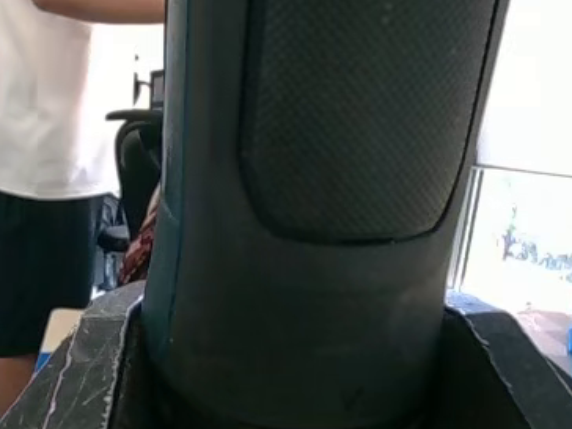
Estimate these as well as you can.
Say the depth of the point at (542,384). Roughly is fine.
That's 3 in.

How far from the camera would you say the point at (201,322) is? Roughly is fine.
3 in or so.

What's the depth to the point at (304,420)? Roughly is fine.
Maybe 3 in.

